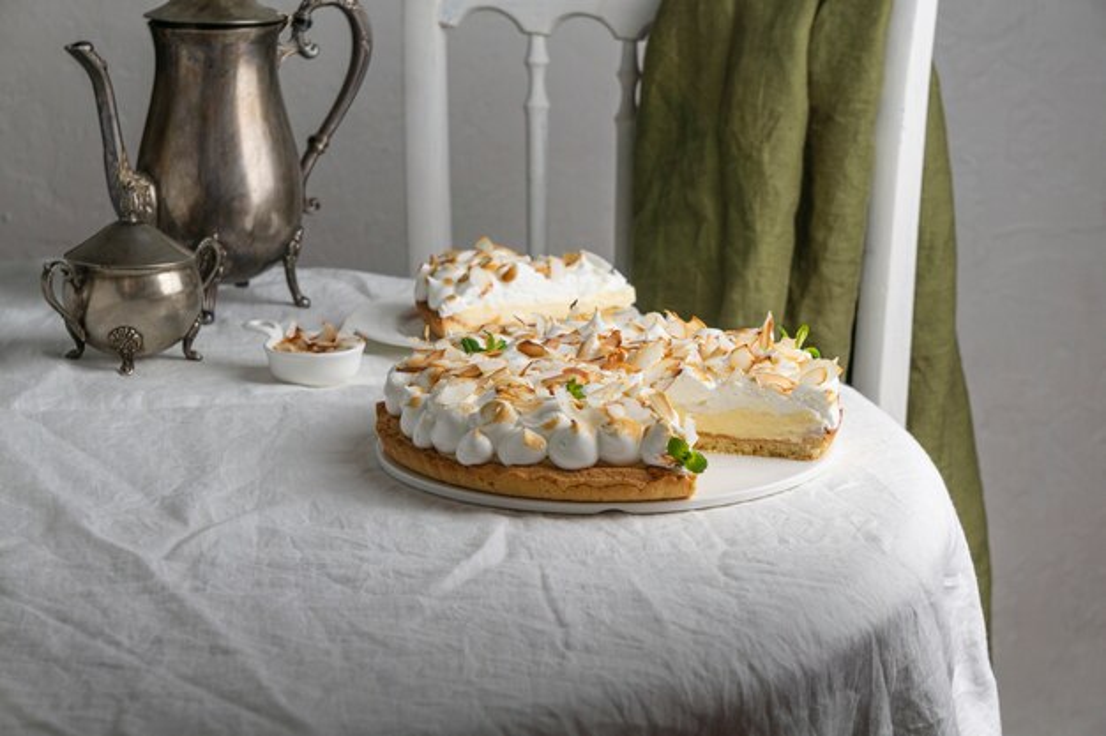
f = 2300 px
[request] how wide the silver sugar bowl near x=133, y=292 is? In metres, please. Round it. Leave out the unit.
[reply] 0.11
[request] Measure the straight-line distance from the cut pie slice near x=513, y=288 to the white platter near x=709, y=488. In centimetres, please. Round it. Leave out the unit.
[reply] 34
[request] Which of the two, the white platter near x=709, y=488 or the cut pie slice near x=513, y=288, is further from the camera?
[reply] cut pie slice
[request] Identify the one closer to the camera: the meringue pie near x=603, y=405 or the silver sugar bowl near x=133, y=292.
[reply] meringue pie
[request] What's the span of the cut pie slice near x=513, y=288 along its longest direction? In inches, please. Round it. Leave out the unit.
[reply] 5
